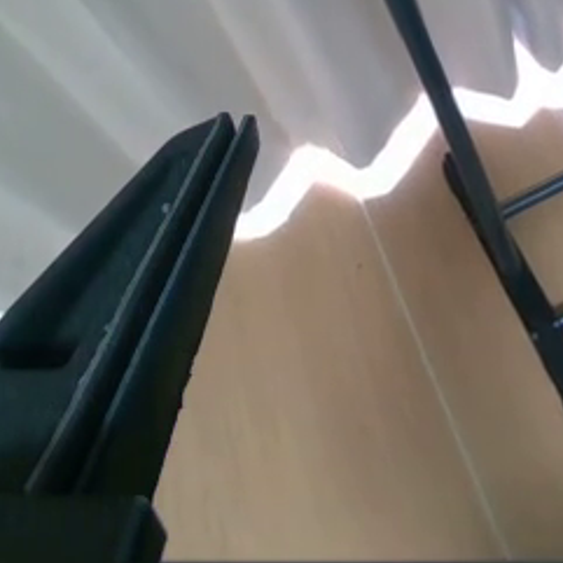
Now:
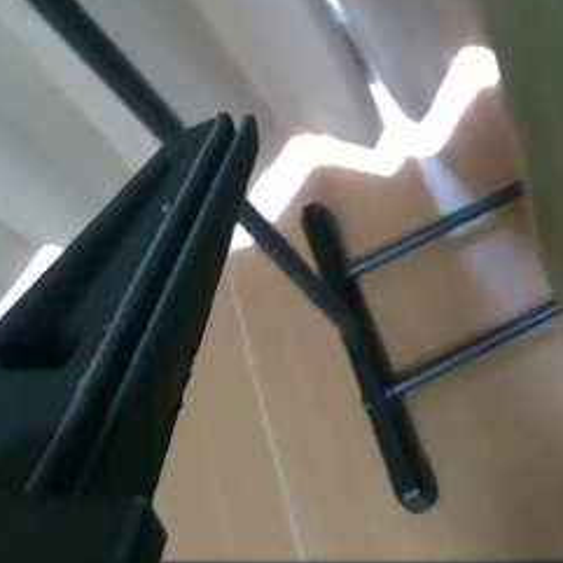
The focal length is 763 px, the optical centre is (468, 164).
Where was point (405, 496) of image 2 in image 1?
out of view
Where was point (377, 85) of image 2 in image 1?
[519, 33]
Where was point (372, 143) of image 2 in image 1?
[509, 94]
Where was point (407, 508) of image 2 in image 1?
out of view
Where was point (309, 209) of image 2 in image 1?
[446, 157]
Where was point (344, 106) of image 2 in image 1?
[490, 52]
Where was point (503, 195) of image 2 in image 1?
out of view
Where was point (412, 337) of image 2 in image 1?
out of view
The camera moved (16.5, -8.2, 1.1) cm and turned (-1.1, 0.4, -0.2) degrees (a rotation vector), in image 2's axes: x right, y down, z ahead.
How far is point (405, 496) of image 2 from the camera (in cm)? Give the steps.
Same point in image 1: out of view, so can't triangulate
Estimated depth: about 73.0 cm
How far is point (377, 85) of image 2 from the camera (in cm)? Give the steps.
Same point in image 1: (519, 33)
Lens distortion: small
With the camera's turn undone = (519, 33) rotated by (1.1, -0.4, 0.2) degrees = (514, 18)
Shift in x = 514 - 377 = 137 px
Pixels from centre = 514 - 468 = 46 px
Depth = (focal length * move right - pixels from centre * move ahead) / shift = (763 * 16.5 - 46 * 1.1) / 137 = (12589.5 - 50.6) / 137 = 12538.9 / 137 = 91.5 cm
